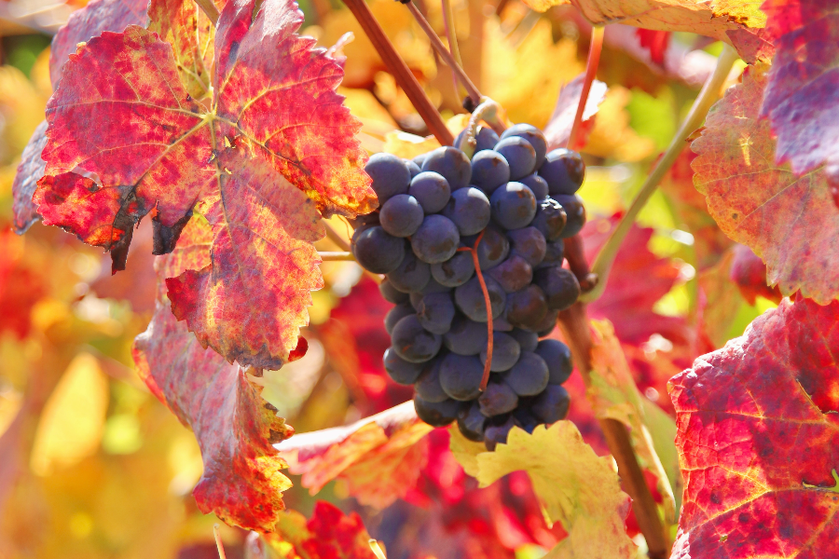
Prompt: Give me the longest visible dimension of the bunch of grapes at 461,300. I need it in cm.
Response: 9.9

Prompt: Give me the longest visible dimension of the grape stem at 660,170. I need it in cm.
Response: 10.3

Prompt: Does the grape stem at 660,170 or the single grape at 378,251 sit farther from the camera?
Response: grape stem

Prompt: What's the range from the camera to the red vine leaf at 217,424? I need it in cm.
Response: 30.8

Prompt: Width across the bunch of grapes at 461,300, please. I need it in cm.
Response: 6.5

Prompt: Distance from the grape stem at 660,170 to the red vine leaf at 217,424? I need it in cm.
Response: 17.3

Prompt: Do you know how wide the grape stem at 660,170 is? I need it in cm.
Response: 0.4

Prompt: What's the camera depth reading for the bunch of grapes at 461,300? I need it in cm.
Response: 30.7

